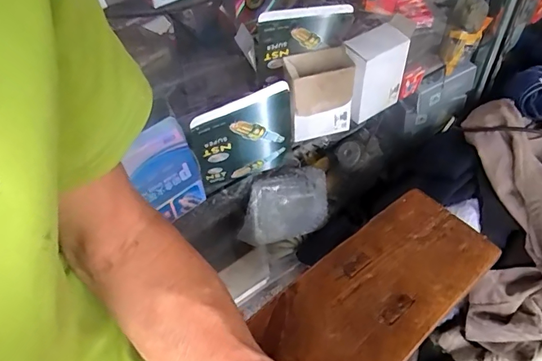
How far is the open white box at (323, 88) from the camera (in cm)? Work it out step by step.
Endpoints: (318, 49), (318, 138)
Physical span ≈ 13.1 cm
Span in the image = 138 - 49 = 89 px
Focal length ≈ 440 px
Depth = focal length * physical span / span in the image = 440 * 13.1 / 89 = 64.8 cm
